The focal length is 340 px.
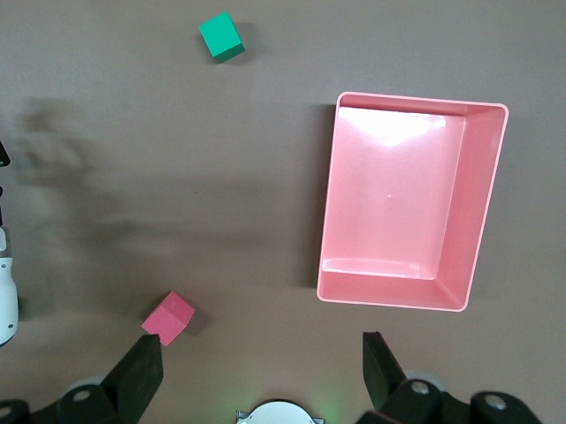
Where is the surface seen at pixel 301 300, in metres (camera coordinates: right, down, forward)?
(0.031, 0.169, 0.661)

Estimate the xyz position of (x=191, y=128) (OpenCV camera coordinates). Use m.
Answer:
(-0.163, -0.148, 0.593)

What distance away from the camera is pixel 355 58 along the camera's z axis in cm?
55.7

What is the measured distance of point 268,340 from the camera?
68.3 centimetres

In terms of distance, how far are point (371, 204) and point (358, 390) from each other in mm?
394

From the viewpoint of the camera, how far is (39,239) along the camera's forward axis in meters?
0.652

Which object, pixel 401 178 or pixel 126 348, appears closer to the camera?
pixel 401 178

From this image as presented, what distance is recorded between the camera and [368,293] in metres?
0.577

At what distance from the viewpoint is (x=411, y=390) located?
0.336 feet

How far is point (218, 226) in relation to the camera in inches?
24.89

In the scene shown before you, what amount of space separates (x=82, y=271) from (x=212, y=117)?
397 millimetres

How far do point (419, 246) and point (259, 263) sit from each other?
11.71 inches

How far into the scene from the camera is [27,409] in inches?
4.11

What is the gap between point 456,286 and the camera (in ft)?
1.870

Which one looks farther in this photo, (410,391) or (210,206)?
(210,206)

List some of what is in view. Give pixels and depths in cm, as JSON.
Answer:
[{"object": "brown counter", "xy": [265, 133], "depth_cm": 59.0}]

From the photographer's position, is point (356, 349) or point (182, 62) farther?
point (356, 349)

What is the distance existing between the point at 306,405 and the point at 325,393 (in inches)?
2.03
